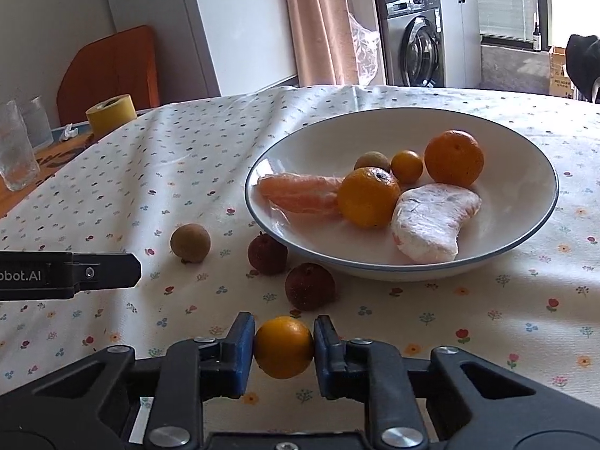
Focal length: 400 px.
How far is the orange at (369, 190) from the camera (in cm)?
24.3
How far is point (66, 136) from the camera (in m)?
0.64
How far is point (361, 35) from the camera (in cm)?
131.1
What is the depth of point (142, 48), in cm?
104.9
